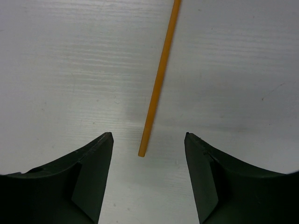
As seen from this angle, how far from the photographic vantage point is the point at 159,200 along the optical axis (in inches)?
8.05

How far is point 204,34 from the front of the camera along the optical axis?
144 mm

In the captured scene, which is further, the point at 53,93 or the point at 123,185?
the point at 123,185

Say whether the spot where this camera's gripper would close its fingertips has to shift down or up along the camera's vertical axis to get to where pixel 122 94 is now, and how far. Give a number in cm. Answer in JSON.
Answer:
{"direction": "up", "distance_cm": 3.6}

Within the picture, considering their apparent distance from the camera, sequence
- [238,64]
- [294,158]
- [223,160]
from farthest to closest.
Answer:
[294,158] > [238,64] > [223,160]

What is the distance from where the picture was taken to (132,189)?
20.3cm

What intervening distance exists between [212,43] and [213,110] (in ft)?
0.183

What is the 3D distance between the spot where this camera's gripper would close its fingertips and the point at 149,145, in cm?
3.6

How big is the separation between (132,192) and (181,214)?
0.205 feet

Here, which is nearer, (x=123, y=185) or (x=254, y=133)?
(x=254, y=133)

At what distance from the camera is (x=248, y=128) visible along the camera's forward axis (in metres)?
0.166

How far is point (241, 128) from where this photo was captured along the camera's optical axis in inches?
6.57

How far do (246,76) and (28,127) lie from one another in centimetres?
21.6

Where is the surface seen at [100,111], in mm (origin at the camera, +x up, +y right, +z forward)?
(-1, -45, 176)

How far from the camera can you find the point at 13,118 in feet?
0.620

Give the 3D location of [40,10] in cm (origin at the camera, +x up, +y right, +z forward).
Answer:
(8.4, -9.0, 15.1)

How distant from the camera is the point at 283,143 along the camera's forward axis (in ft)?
0.549

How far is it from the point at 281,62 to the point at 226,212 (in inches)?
5.21

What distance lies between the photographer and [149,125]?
0.572ft

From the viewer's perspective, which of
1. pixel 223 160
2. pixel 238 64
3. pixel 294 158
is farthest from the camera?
pixel 294 158

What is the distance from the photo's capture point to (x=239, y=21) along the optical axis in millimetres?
139

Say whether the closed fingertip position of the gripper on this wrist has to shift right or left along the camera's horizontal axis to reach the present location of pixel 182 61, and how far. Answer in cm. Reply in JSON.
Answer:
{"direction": "right", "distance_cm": 2.9}

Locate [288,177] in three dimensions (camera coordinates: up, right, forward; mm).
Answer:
(-15, 32, 41)

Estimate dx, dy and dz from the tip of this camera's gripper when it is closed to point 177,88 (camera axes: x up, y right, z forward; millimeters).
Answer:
(41, 26, 12)

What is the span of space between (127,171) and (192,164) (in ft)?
0.298

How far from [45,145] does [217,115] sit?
17.9 cm
